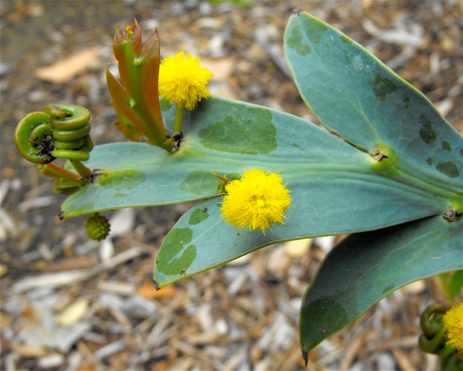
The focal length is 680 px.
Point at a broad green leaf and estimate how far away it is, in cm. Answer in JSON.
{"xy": [267, 149], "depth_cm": 11.5}
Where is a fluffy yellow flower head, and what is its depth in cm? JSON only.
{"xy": [255, 200], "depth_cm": 10.1}
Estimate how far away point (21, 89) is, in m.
0.27
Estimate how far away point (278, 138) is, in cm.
11.6
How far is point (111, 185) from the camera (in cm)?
11.6
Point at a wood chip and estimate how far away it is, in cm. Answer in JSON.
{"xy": [67, 66], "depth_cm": 27.6}
